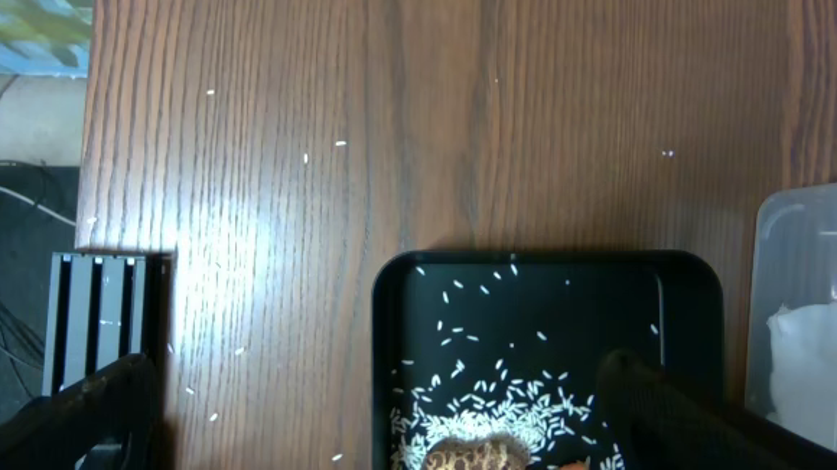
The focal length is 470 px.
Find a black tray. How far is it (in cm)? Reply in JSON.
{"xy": [585, 297], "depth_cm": 28.6}
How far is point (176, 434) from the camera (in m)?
0.295
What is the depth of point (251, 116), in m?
0.301
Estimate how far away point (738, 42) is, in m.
0.292
